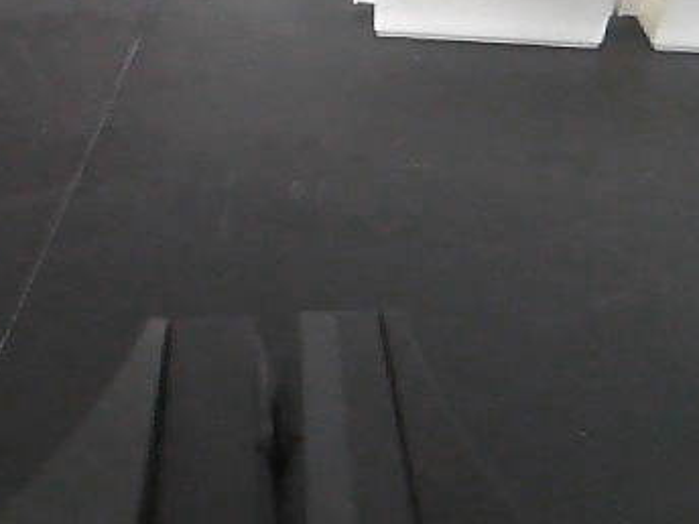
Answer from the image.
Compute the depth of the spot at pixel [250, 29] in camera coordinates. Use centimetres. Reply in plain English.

57.7 cm or so.

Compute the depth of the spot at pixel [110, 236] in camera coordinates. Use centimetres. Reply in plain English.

40.7 cm or so.

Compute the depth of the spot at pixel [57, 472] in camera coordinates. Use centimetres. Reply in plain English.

8.7 cm or so.

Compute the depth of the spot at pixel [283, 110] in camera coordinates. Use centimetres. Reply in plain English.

50.1 cm or so.

